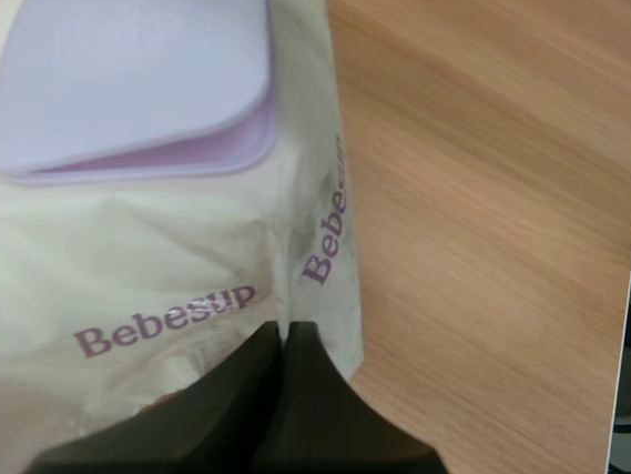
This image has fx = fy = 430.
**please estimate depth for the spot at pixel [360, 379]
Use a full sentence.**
Measured from the camera, the spot at pixel [360, 379] is 17.8 cm away.

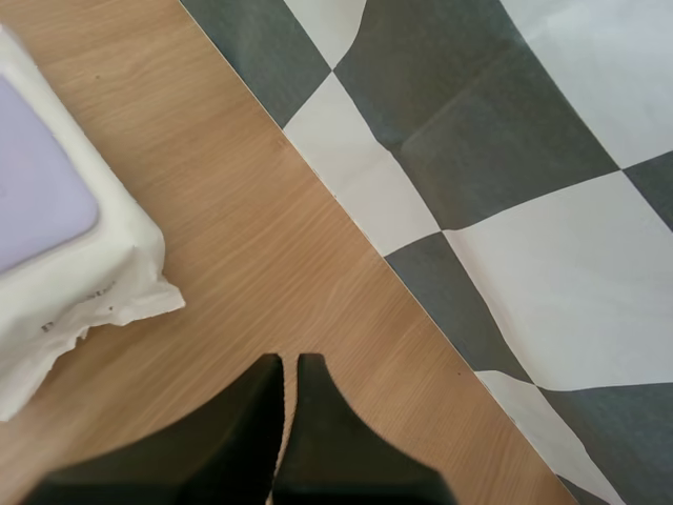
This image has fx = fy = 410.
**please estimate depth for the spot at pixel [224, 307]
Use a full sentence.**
Measured from the camera, the spot at pixel [224, 307] is 31.7 cm away.

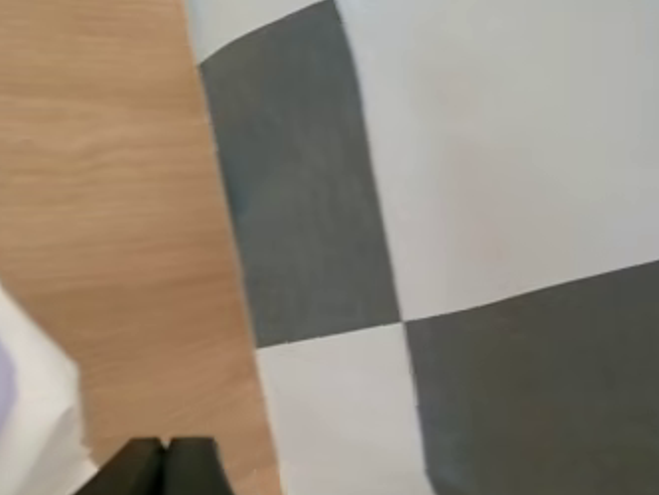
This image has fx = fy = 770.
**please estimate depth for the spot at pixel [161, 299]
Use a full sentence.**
Measured from the camera, the spot at pixel [161, 299] is 38.2 cm away.

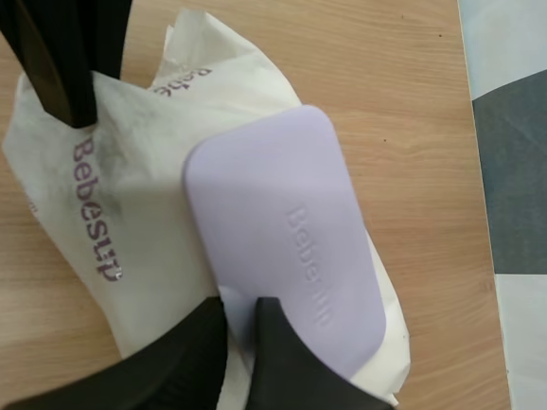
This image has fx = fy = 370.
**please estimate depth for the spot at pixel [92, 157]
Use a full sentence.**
Measured from the camera, the spot at pixel [92, 157] is 11.8 cm away.

